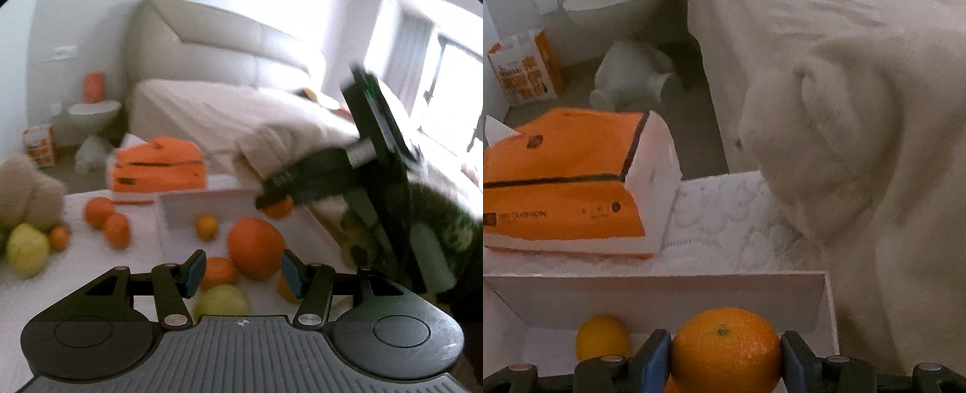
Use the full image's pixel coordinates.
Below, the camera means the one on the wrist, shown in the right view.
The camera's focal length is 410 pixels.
[request] the depth at the white box located at [657, 292]? Use a full sentence.
[reply] The white box located at [657, 292] sits 8.0 in from the camera.
[request] Say the depth of the white mat located at [718, 215]. Use a full sentence.
[reply] The z-distance from the camera to the white mat located at [718, 215] is 12.0 in.
[request] Now find how far the white mat located at [718, 215] is from the small yellow-orange fruit located at [603, 337]. Use a full sentence.
[reply] The segment joining the small yellow-orange fruit located at [603, 337] and the white mat located at [718, 215] has a length of 5.1 in.
